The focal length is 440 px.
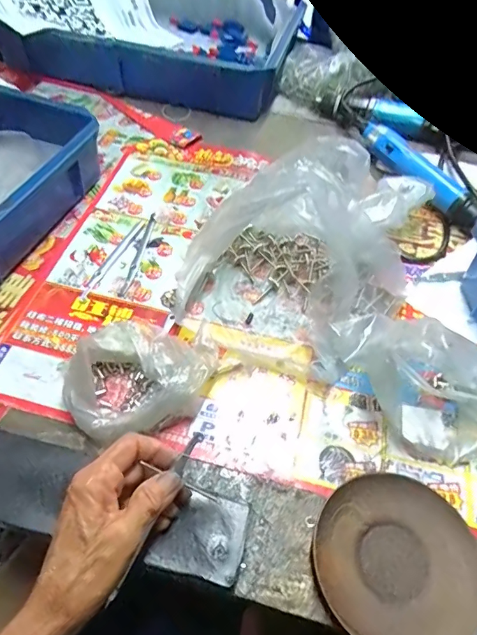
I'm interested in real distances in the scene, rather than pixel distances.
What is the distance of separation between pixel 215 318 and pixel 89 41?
0.48m

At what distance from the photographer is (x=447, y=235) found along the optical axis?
1.754 feet

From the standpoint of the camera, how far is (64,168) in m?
0.46

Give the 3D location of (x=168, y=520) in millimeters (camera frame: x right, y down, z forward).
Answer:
(-48, 140, 300)

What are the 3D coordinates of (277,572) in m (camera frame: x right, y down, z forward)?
(0.027, 0.180, 0.309)

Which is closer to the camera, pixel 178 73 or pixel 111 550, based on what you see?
pixel 111 550

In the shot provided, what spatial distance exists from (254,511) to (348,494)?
72 millimetres

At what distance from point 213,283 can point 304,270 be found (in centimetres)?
9.9

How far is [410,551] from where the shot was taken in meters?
0.32

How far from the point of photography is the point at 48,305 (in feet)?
1.43

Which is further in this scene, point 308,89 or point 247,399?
point 308,89

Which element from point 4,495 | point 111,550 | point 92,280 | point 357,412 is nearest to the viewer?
point 111,550

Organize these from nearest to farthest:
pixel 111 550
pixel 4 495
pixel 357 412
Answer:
pixel 111 550 → pixel 4 495 → pixel 357 412

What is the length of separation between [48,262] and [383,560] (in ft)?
1.36

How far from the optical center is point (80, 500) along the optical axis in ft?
0.83

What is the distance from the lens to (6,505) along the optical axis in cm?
31.3

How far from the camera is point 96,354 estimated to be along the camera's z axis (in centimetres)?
36.7

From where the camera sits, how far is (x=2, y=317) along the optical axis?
42.8cm

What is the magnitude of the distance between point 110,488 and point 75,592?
0.06 m

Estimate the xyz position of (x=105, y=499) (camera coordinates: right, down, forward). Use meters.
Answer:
(-0.080, 0.110, 0.263)

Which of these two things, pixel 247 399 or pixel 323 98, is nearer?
pixel 247 399

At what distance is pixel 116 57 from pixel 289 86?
265 millimetres

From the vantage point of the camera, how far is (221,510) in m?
0.32
